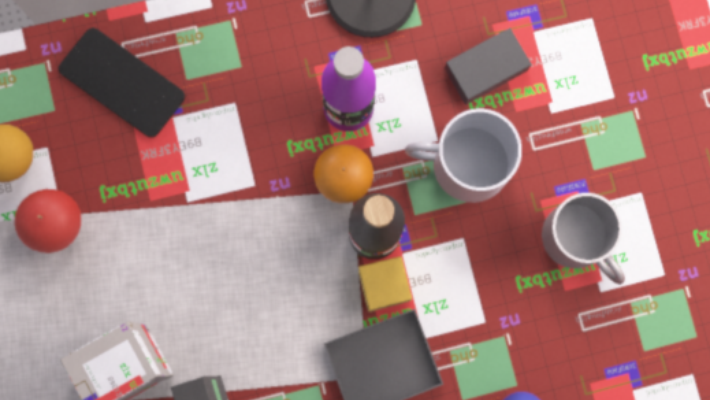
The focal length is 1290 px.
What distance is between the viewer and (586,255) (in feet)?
4.949

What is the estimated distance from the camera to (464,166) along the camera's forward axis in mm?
1522

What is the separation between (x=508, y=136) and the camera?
1467mm

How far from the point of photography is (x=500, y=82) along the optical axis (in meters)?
1.510

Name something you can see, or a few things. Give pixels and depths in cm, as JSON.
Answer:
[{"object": "box", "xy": [116, 367], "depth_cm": 136.7}, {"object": "block", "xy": [487, 66], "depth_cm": 150.6}, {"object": "phone", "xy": [122, 82], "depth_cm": 152.9}]

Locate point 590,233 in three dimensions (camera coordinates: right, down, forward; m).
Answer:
(0.279, 0.040, 1.512)

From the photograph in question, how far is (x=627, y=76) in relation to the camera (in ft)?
5.055

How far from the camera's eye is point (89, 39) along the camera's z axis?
5.037 ft

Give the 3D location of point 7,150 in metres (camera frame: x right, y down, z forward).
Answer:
(-0.386, -0.056, 1.466)

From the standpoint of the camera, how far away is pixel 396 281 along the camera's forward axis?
4.780 feet

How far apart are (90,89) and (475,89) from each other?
449 mm

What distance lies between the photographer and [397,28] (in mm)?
1534
